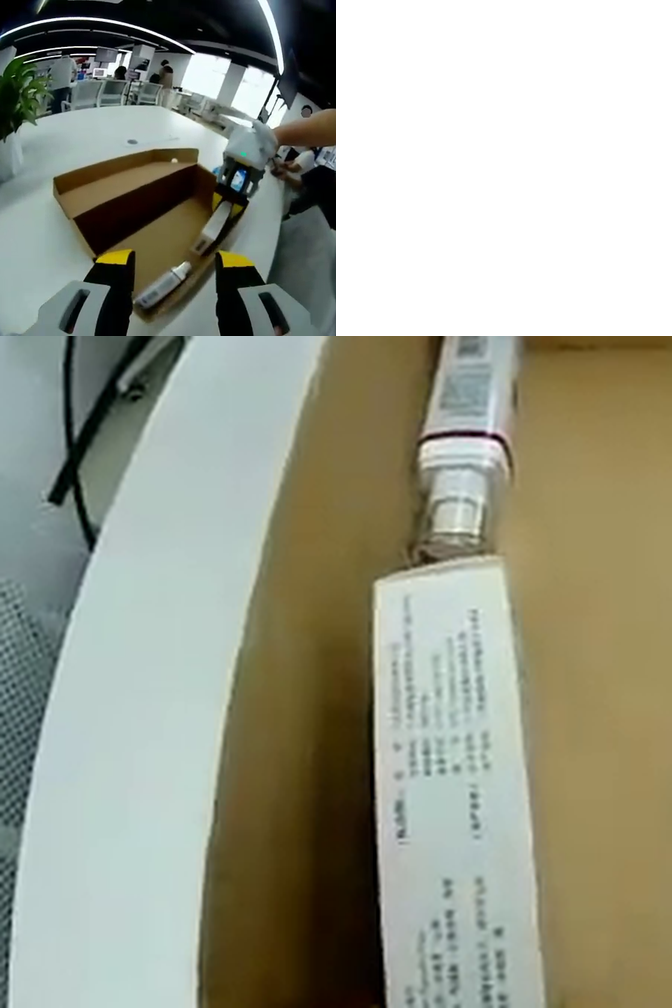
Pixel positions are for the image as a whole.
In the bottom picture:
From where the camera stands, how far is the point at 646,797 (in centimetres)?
14.8

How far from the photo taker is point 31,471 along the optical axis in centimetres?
162.8

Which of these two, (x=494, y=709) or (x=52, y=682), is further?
(x=52, y=682)

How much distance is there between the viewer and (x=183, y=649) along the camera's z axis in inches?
9.22

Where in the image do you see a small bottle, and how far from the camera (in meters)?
(461, 426), 0.187 meters

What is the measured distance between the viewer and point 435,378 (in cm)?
20.4

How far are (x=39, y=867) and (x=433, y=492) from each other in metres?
0.200

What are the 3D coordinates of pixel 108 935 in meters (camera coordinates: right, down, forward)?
(-0.085, 0.088, 0.198)

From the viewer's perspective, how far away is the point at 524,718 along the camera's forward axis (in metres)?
0.119

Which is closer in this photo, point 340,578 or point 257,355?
point 340,578

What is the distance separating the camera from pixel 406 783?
0.109 metres

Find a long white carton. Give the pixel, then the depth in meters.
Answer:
[461,872], 0.099 meters

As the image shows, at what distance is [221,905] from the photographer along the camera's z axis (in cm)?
9.4

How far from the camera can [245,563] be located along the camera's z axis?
24.0 cm

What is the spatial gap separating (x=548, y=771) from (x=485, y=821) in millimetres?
68

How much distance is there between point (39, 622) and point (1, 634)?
0.071 ft

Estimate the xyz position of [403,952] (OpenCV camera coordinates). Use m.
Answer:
(0.010, 0.046, 0.096)

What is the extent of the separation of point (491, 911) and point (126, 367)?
7.357 feet

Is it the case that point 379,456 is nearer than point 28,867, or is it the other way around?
point 379,456
